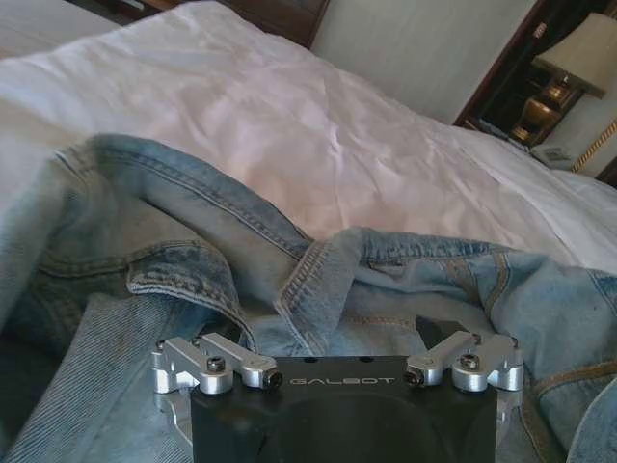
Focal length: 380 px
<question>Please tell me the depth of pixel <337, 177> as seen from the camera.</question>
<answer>61.5 cm</answer>
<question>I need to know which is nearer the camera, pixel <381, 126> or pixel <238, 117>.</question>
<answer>pixel <238, 117></answer>
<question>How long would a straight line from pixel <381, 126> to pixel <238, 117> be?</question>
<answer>53.0 cm</answer>
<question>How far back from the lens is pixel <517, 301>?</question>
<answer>42.9 cm</answer>
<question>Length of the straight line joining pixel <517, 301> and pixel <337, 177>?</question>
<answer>31.5 cm</answer>
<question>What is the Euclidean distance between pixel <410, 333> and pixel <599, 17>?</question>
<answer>251.1 cm</answer>
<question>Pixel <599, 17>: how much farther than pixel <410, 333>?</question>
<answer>164.0 cm</answer>
